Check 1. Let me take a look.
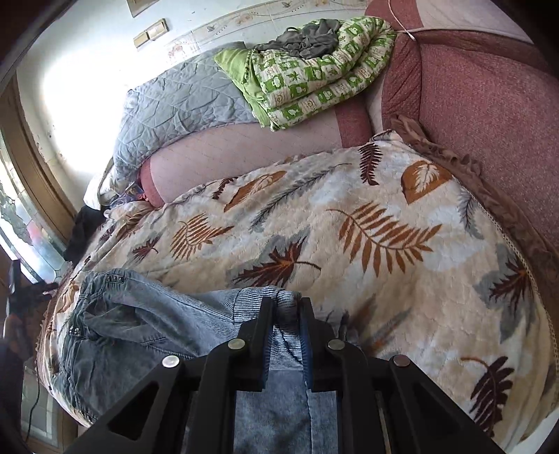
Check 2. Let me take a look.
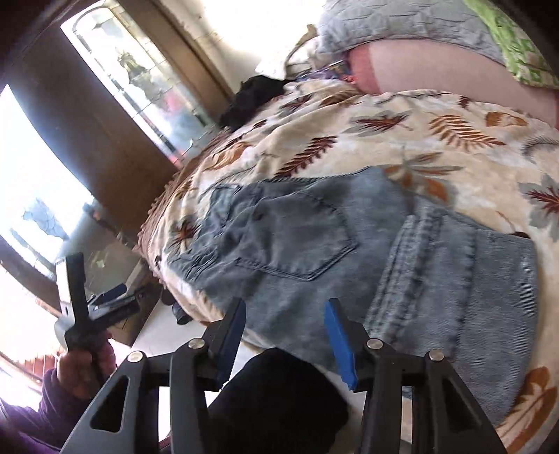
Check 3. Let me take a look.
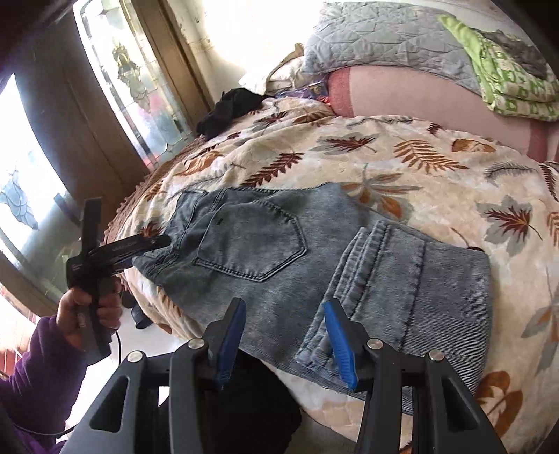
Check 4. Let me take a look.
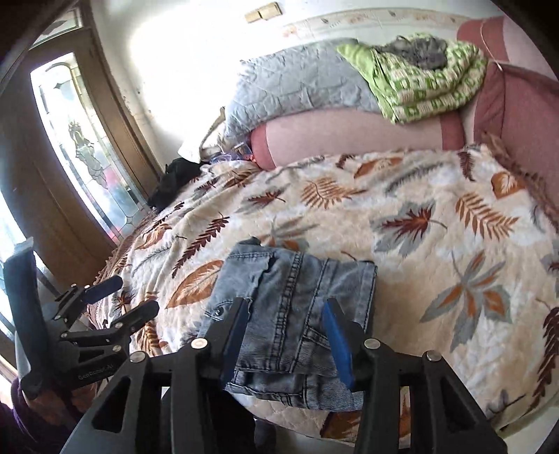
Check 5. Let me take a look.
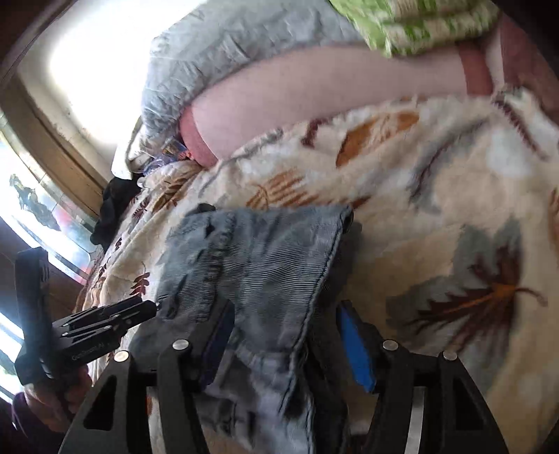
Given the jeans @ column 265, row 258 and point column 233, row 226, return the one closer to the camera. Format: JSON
{"result": "jeans @ column 265, row 258"}
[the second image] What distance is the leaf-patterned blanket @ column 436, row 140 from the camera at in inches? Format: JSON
{"result_in": 10.7}
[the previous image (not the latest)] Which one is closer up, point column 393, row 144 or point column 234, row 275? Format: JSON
{"result": "point column 234, row 275"}
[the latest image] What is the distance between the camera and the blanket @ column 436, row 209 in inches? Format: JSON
{"result_in": 6.2}
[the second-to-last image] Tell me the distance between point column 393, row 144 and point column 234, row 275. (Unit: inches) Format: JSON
{"result_in": 24.4}
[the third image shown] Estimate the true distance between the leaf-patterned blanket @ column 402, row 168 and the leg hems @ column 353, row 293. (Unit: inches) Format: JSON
{"result_in": 10.9}
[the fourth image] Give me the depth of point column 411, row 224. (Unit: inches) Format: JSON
{"result_in": 13.2}
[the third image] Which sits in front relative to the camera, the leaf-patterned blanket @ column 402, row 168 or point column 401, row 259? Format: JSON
{"result": "point column 401, row 259"}
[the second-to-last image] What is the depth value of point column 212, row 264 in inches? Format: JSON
{"result_in": 17.0}
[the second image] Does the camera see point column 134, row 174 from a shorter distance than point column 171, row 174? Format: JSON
{"result": true}
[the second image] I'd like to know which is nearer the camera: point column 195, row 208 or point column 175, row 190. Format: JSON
{"result": "point column 195, row 208"}
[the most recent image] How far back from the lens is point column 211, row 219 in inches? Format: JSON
{"result_in": 8.8}
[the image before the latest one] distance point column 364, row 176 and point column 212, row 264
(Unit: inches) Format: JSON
{"result_in": 16.3}
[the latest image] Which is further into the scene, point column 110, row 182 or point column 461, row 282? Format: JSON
{"result": "point column 110, row 182"}
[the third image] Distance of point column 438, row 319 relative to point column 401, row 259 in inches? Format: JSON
{"result_in": 2.9}
